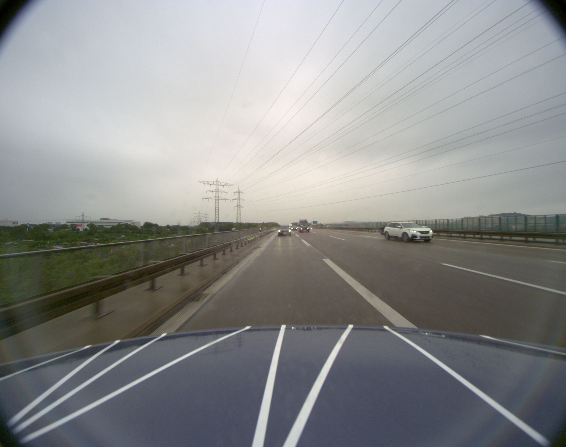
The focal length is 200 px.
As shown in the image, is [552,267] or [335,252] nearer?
[552,267]

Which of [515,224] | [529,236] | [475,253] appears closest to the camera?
[475,253]

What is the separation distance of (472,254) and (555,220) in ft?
100

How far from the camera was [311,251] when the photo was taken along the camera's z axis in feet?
38.2

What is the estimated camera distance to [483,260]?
7.73 m

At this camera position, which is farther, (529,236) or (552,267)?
(529,236)

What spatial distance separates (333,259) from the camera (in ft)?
28.9

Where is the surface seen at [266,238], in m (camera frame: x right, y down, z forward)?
(-2.01, 1.50, 22.80)

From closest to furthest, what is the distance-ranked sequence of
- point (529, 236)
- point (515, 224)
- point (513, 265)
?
point (513, 265), point (529, 236), point (515, 224)

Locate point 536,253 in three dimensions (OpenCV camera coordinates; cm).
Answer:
(1138, 124, 896)

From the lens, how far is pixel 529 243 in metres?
11.7

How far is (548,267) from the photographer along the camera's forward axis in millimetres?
6336

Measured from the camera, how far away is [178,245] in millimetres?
7319

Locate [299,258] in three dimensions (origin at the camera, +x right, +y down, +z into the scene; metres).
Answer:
(0.70, 1.54, 9.23)

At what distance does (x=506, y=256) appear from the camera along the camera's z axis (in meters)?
8.40

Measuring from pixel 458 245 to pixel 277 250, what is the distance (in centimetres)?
1156

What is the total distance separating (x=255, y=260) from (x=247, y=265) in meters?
1.37

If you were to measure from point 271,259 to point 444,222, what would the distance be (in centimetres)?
4873

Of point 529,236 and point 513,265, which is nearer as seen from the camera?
point 513,265

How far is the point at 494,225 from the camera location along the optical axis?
3302 cm

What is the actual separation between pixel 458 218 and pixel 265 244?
42776mm

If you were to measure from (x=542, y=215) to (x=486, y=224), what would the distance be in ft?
25.4

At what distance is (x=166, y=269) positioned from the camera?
4.46 metres
